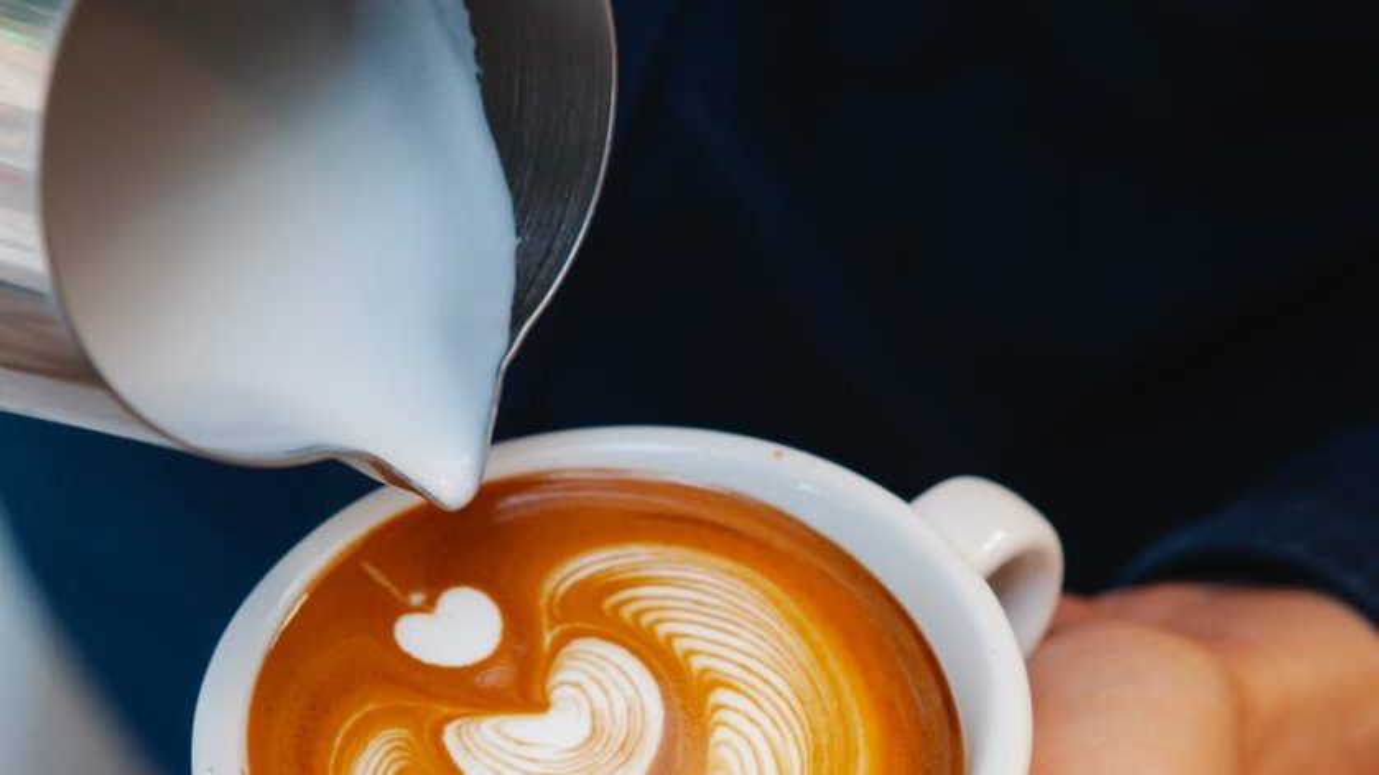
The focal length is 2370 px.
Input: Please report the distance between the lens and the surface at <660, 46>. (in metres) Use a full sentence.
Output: From where the picture was taken, the surface at <660, 46> is about 0.354 metres away.
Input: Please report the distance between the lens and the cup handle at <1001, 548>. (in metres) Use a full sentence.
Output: From where the picture was taken, the cup handle at <1001, 548> is about 0.296 metres away.
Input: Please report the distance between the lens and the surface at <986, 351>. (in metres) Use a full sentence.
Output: From where the picture was taken, the surface at <986, 351> is about 0.394 metres away.
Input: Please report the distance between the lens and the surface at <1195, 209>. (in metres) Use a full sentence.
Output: From where the picture was taken, the surface at <1195, 209> is about 0.382 metres away.
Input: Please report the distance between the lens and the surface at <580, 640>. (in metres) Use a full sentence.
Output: From where the picture was taken, the surface at <580, 640> is about 0.298 metres away.
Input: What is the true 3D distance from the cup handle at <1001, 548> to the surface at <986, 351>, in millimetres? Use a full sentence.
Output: The 3D distance between the cup handle at <1001, 548> and the surface at <986, 351> comes to 102 millimetres.
